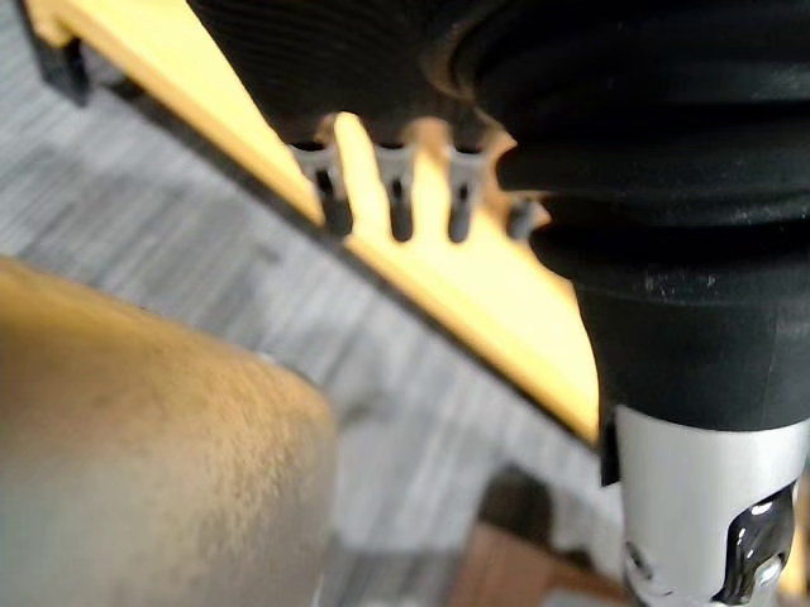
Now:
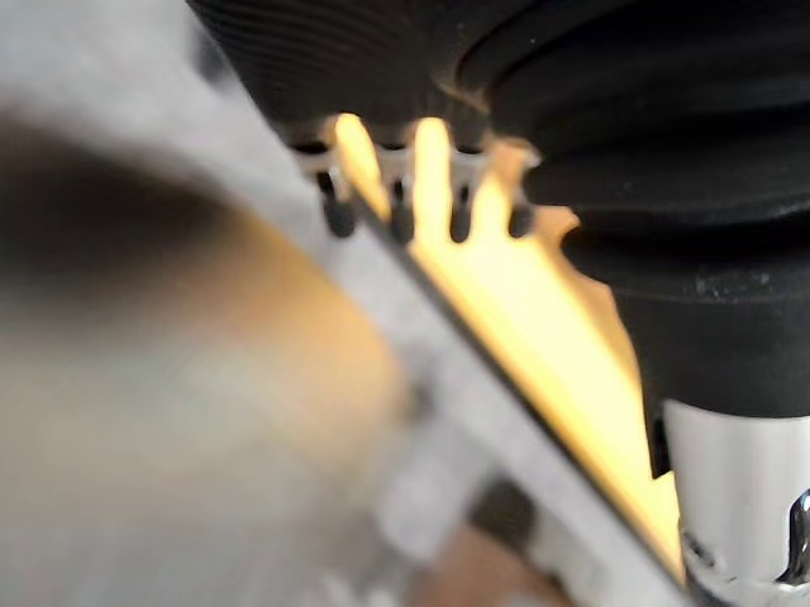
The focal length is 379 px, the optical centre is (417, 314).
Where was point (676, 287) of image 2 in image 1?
on the gripper
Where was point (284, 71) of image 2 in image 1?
on the gripper
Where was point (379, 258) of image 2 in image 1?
[325, 255]
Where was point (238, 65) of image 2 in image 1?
on the gripper
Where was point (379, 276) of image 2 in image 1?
[329, 274]
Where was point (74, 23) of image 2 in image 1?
out of view
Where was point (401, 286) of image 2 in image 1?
[356, 280]
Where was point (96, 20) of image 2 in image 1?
out of view
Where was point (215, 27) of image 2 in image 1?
on the gripper
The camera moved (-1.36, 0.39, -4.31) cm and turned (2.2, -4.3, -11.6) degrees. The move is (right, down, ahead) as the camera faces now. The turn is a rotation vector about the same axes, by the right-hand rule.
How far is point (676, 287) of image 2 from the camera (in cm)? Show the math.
Match in image 1: it moves with the camera, so can't triangulate
Depth by eye ≈ 6.0 cm
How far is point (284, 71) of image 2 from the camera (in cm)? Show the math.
Match in image 1: it moves with the camera, so can't triangulate
Depth by eye ≈ 7.6 cm
